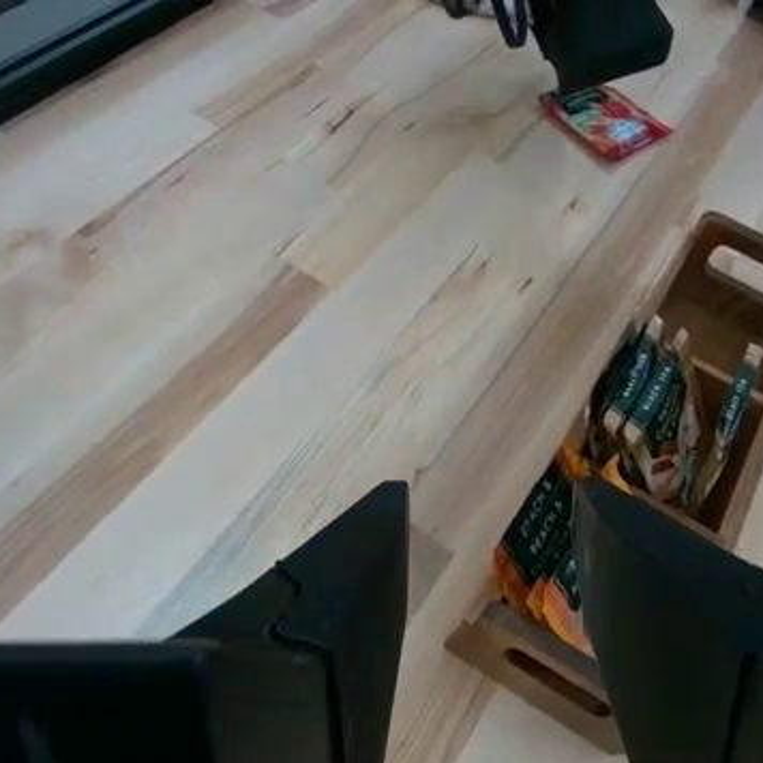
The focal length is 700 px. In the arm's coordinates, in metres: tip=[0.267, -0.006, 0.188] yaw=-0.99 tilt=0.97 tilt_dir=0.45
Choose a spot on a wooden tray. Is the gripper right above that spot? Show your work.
Wooden tray: at (740, 292)
Going straight down, the gripper lands at: (364, 725)
Gap right in the image ≈ 0.181 m
Gap up in the image ≈ 0.207 m
Image right, in the arm's axes = (cos(yaw), sin(yaw)) = (cos(-0.99), sin(-0.99)) = (0.549, -0.836)
Image up, in the arm's axes = (-sin(yaw), cos(yaw)) = (0.836, 0.549)
Move = gap right × image right + gap up × image up = 0.181 × (0.549, -0.836) + 0.207 × (0.836, 0.549) = (0.272, -0.038) m
Goal = tip + move = (0.267, -0.006) + (0.272, -0.038) = (0.539, -0.044) m
Distance to move = √(0.272² + (-0.038)²) = 0.275 m
Lined up (within 0.02 m)? 0.275 ≥ 0.02, so no
